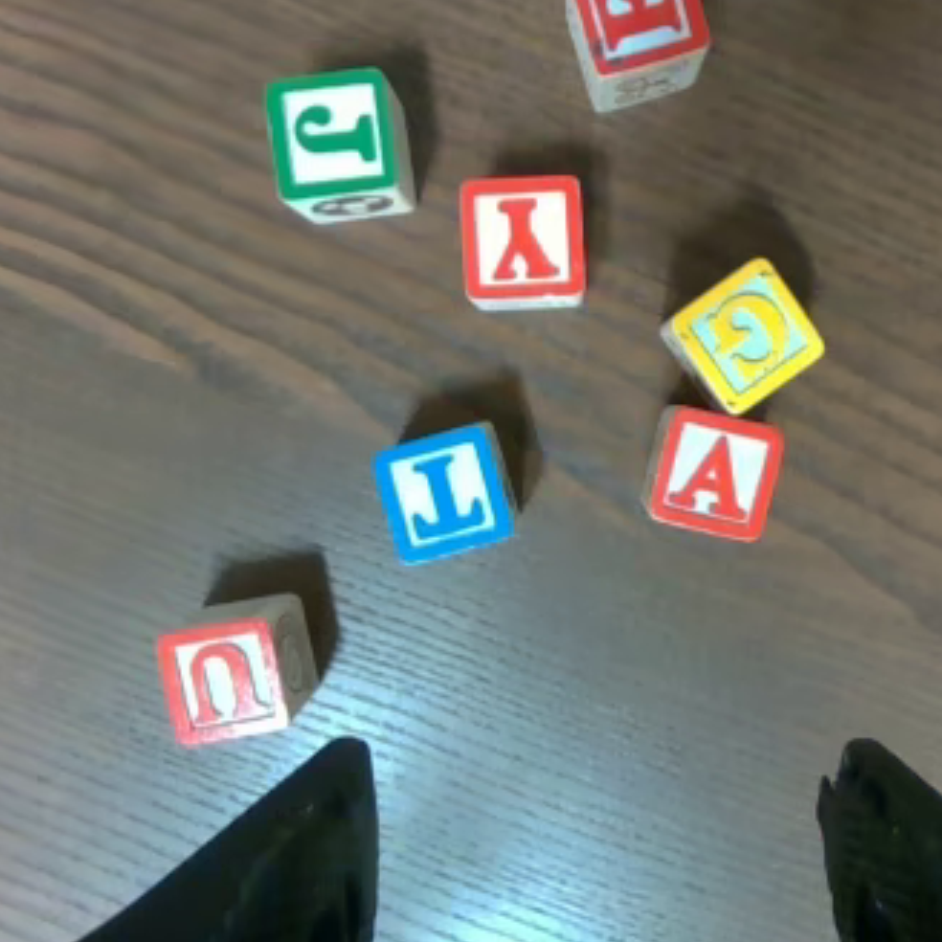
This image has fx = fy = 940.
Prompt: If a card slides sideways across the lens and the yellow cube at <739, 334> is still visible after the blue-faced cube at <446, 489> is hidden, which side did the card come from, left or right?
Response: left

Prompt: Turn this picture upside down. Is the red-lettered cube at <521, 213> then on the left or right of the yellow cube at <739, 334>?
Response: right

